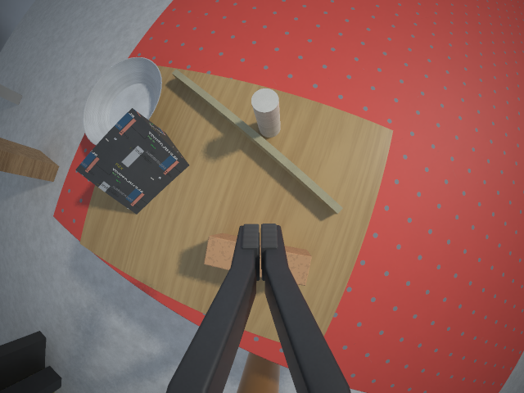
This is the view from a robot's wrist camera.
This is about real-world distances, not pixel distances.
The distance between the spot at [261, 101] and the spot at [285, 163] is 8.0 cm.
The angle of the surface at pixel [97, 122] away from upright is 39 degrees.
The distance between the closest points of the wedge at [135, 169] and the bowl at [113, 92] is 0.5 cm.
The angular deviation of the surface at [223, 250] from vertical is 90 degrees.
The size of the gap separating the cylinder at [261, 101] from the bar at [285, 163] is 0.6 cm.
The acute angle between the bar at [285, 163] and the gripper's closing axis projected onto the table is 43 degrees.
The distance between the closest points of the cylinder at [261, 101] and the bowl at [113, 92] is 13.3 cm.
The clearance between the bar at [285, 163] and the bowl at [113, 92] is 2.1 cm.
